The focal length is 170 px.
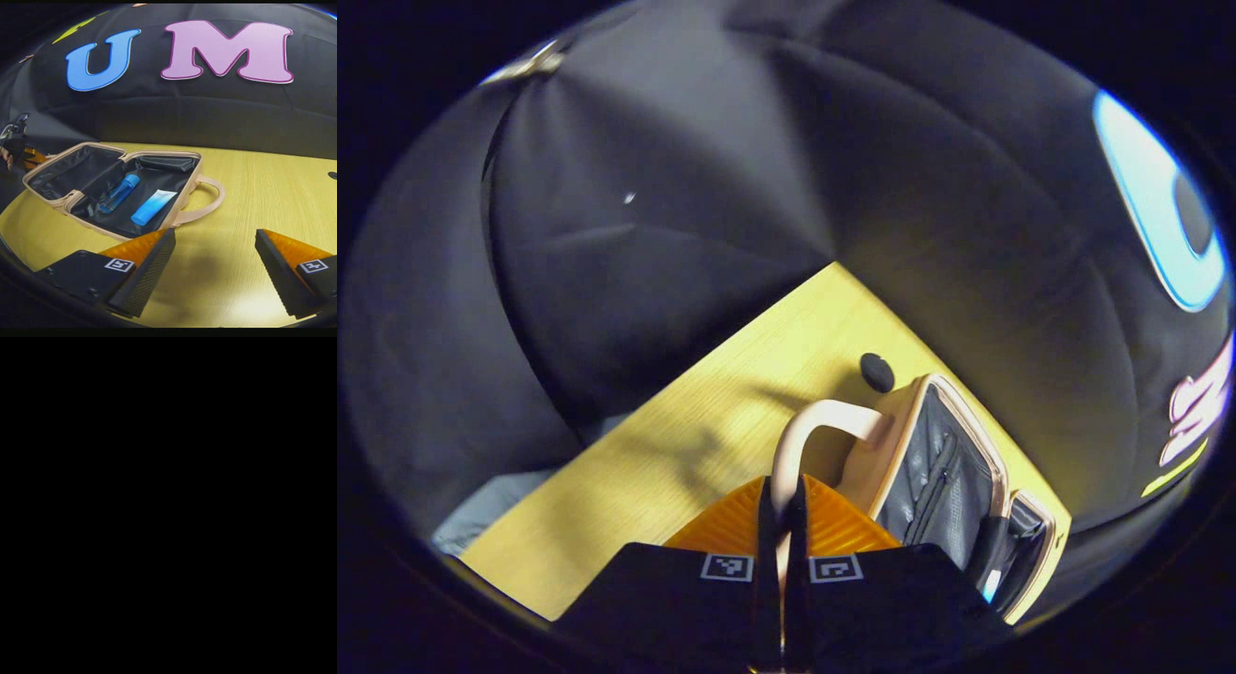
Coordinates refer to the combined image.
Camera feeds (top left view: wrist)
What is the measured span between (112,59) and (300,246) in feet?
2.119

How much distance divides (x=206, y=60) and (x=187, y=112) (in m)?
0.194

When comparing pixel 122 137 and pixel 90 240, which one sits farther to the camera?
pixel 122 137

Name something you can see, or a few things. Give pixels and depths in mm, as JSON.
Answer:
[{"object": "pale wooden table", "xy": [275, 198], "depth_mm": 322}]

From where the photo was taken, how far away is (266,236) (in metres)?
0.112

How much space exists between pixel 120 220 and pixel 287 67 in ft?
1.950

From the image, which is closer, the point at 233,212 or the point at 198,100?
the point at 233,212

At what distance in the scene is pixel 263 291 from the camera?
154mm

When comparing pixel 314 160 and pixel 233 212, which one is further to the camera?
pixel 314 160

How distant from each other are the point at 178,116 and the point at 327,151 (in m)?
0.547

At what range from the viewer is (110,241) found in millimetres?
290

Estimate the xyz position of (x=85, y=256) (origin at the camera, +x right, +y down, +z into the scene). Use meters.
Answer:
(-0.058, 0.061, 0.084)

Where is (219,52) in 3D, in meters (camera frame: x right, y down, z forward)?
(0.108, -0.352, 0.329)

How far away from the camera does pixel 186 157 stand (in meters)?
0.428

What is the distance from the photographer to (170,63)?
0.391 meters

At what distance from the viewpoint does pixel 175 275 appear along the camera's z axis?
215mm

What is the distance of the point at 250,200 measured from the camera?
33.3 centimetres

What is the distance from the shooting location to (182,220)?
27.3 cm
